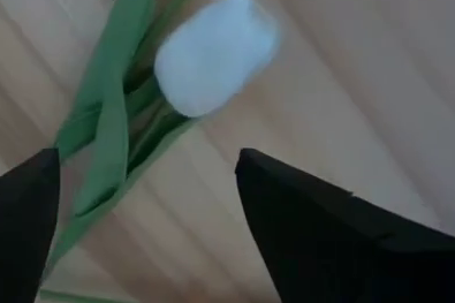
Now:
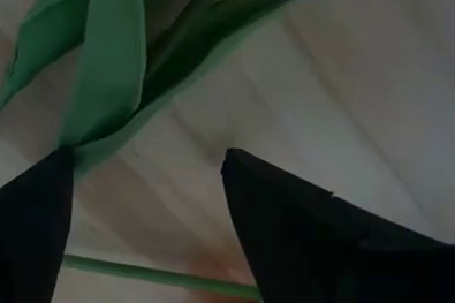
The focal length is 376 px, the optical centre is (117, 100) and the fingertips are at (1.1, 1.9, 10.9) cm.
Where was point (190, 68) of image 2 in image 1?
[151, 150]
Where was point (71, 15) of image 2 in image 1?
[87, 126]
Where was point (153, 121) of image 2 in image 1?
[135, 189]
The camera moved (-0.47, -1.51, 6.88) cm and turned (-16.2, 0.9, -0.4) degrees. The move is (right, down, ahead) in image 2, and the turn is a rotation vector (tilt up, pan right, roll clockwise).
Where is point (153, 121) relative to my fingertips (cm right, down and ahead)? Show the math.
Same point in image 1: (135, 189)
Lens distortion: small
With the camera's turn undone = (135, 189) rotated by (16.2, -0.9, 0.4) degrees = (128, 81)
Parallax in y = 81 - 121 = -40 px
Pixels from centre = 81 - 100 = -19 px
Depth = (focal length × move down - pixels from centre × move ahead) / parallax = (376 × (-1.51) - (-19) × 6.88) / (-40) = (-567.76 - (-130.72)) / (-40) = -437.04 / (-40) = 10.9 cm
Right of the camera = (x - centre x) × depth / focal length = (153 - 117) × 10.9 / 376 = 1.0 cm
Down from the camera = (y - centre y) × depth / focal length = (121 - 100) × 10.9 / 376 = 0.6 cm
Offset = (right, down, depth) - fingertips = (1.0, 0.6, 10.9) - (1.1, 1.9, 10.9) = (-0.1, -1.3, 0.0) cm
Between the fingers? maybe
